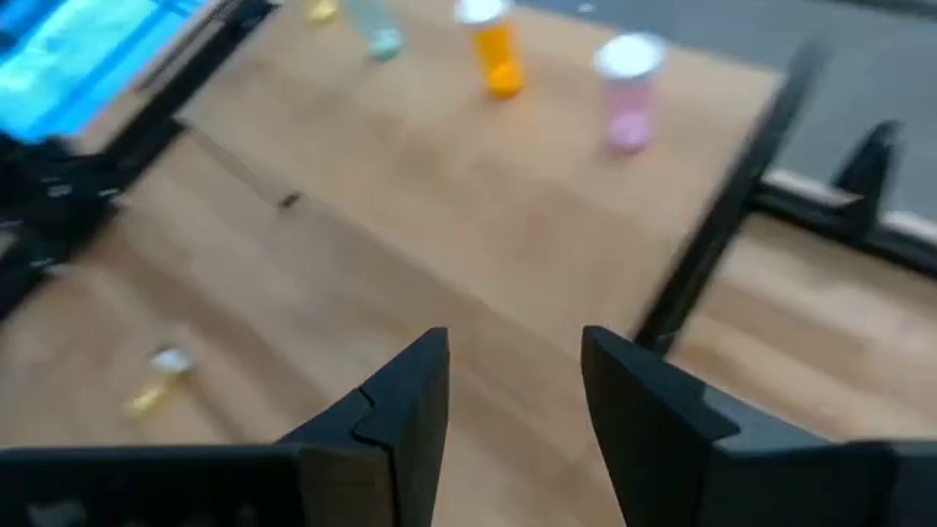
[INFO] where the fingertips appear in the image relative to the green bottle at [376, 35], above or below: Below.
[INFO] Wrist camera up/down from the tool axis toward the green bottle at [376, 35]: Up.
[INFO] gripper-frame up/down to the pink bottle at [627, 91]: 5 centimetres up.
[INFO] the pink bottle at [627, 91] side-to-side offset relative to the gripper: 6 centimetres to the right.
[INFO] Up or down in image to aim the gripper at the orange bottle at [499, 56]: Up.
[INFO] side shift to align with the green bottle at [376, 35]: 9 centimetres to the left.
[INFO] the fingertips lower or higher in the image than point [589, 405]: Higher.
